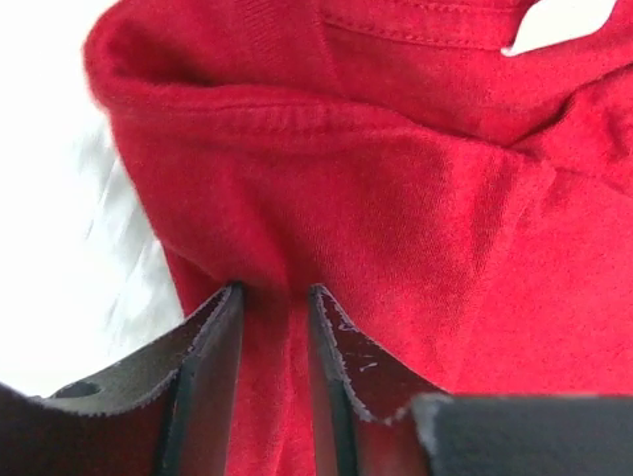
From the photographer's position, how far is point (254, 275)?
0.140 m

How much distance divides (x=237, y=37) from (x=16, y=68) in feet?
0.160

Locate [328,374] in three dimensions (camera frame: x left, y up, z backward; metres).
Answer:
(-0.002, -0.022, -0.085)

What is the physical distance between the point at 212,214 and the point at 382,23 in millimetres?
62

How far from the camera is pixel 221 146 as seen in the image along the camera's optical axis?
0.123m

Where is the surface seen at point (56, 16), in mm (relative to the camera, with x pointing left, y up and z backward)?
(56, 48, -107)

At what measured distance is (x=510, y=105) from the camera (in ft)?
0.463

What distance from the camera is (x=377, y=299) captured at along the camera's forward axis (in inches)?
6.02

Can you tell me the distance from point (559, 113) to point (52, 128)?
0.135 m

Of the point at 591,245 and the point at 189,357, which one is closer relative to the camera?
the point at 189,357

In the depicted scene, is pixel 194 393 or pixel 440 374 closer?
pixel 194 393

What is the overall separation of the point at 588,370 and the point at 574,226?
0.067m

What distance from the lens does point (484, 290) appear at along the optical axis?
16.4 centimetres

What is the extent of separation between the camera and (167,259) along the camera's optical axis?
138 millimetres

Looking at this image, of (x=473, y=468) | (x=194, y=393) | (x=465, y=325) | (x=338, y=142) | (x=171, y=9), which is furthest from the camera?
(x=465, y=325)

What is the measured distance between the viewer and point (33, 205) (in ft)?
0.400

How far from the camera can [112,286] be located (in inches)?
5.40

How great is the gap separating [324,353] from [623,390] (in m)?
0.168

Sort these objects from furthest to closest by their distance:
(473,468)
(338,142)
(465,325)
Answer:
(465,325) > (338,142) > (473,468)

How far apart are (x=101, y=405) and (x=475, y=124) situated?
0.119 metres

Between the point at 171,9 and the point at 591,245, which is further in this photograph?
the point at 591,245

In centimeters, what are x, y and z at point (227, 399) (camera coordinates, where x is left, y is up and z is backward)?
(2.2, -3.9, -12.5)

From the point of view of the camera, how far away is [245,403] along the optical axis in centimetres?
15.9
